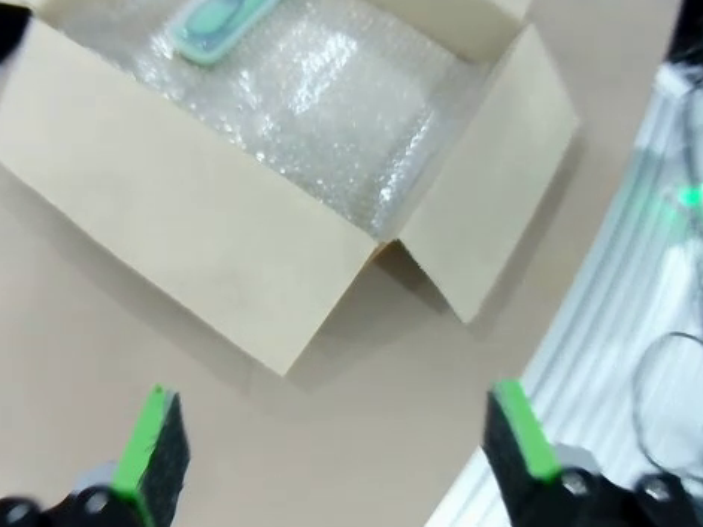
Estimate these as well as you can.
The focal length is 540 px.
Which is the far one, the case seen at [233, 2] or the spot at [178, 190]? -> the case seen at [233, 2]
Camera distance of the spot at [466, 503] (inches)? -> 22.3 inches
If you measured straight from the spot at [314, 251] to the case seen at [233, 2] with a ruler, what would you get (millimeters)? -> 270 millimeters
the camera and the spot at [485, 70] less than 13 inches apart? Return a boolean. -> false
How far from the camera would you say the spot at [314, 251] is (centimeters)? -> 37.9 centimeters
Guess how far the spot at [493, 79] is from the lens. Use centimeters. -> 42.2 centimeters
